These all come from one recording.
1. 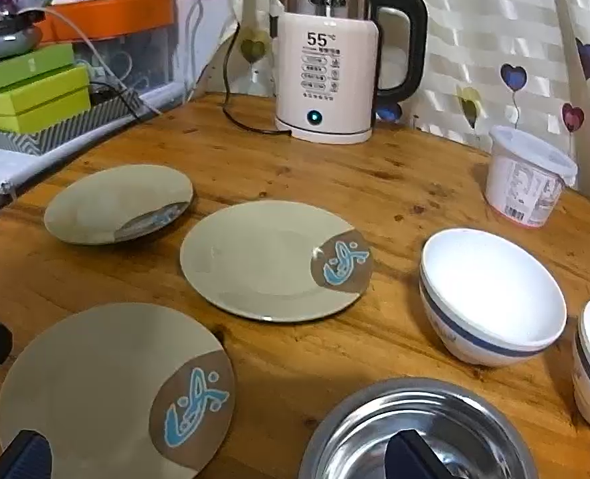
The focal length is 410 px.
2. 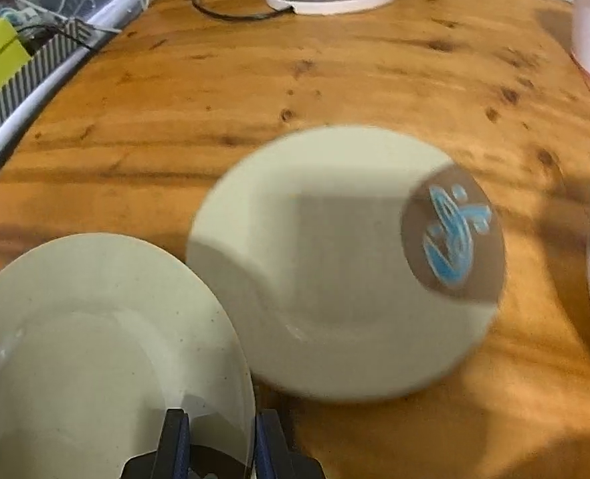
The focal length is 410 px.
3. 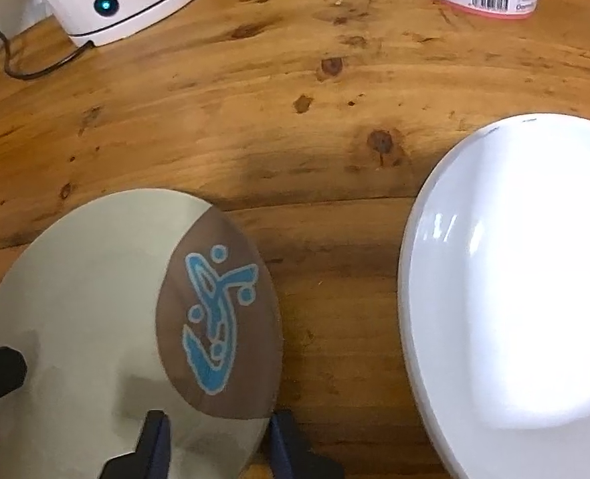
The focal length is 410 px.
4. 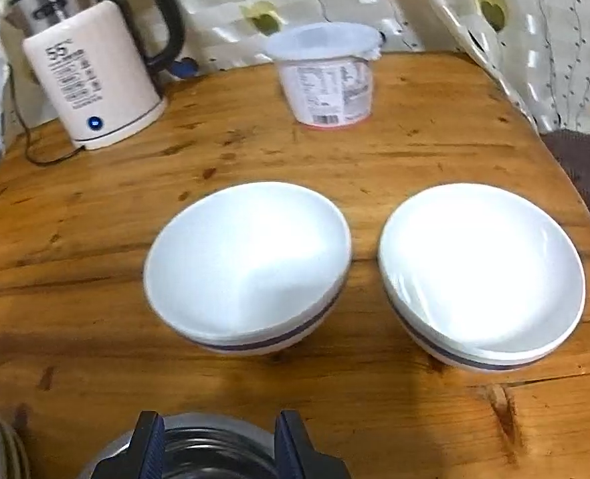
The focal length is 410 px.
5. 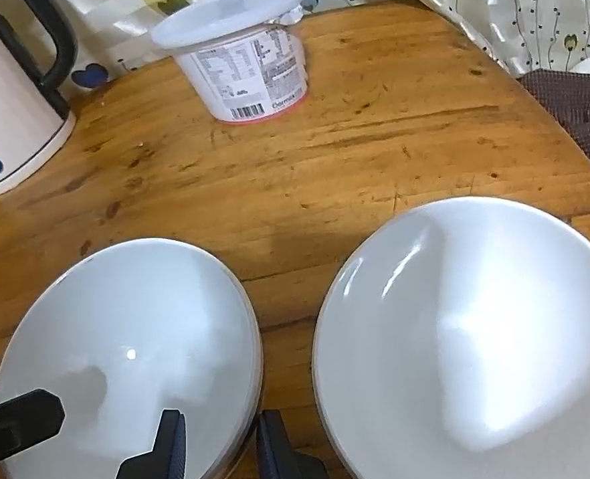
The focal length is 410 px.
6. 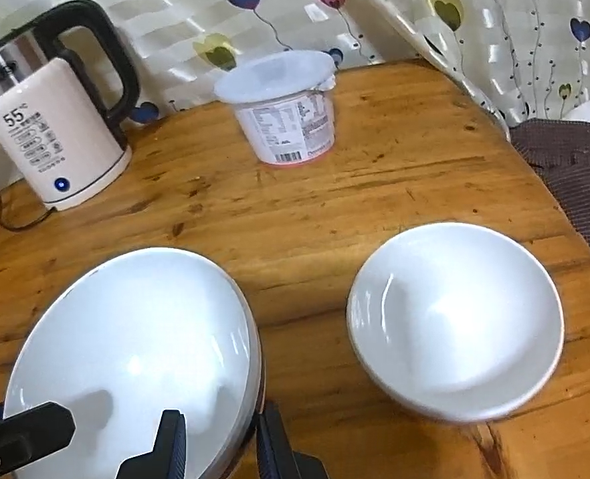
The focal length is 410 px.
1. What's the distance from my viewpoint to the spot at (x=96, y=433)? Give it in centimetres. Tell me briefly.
That's 15.0 centimetres.
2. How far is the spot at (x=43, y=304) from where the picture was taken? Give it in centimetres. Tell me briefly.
Its depth is about 34.7 centimetres.
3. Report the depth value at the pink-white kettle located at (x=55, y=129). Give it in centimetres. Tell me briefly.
I'd estimate 41.0 centimetres.
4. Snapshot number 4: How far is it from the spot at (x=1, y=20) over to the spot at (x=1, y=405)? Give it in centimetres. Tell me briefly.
It comes to 58.4 centimetres.
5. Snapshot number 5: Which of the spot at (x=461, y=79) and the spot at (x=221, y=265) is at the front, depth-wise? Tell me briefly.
Going with the spot at (x=221, y=265).
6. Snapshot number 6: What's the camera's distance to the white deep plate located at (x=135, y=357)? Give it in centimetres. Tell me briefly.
Roughly 16.8 centimetres.
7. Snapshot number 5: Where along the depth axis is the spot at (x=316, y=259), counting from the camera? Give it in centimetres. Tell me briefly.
It's about 21.5 centimetres away.
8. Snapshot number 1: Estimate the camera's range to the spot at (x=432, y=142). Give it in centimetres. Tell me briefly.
The depth is 62.5 centimetres.
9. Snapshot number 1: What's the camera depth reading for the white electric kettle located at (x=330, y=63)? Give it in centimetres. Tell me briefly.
Approximately 50.1 centimetres.
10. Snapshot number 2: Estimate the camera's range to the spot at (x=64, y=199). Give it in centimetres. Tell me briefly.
Approximately 26.8 centimetres.
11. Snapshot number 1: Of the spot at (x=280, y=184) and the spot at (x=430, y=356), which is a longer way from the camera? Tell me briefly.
My answer is the spot at (x=280, y=184).
